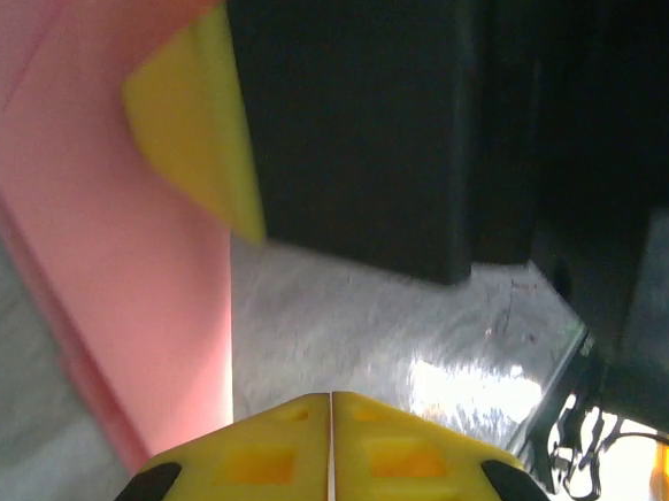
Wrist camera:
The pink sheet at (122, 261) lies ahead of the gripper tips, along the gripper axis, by 1.9cm.
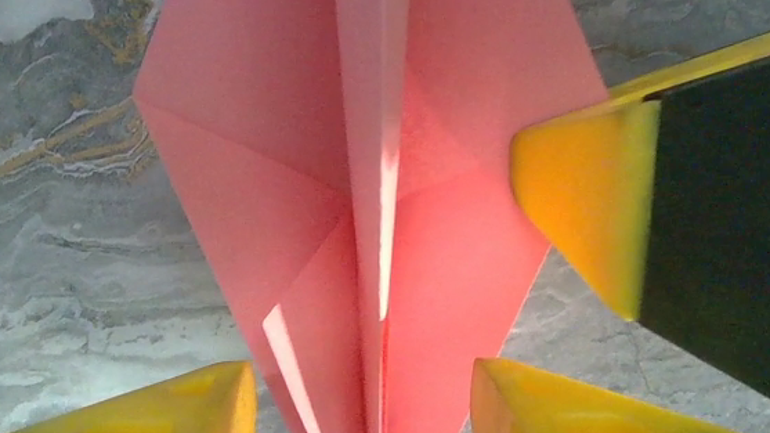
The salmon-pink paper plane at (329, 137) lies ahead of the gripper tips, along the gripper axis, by 4.2cm.
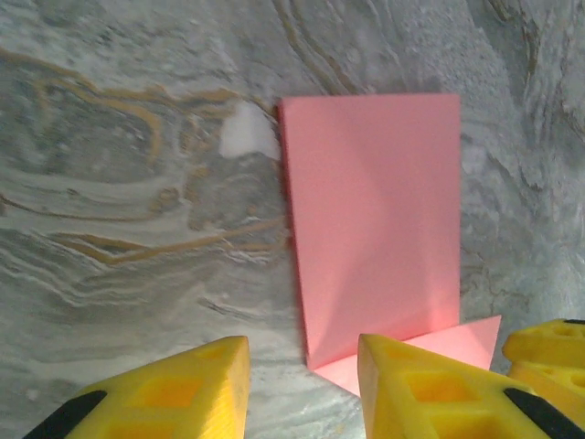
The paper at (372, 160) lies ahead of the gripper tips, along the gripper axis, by 7.3cm.
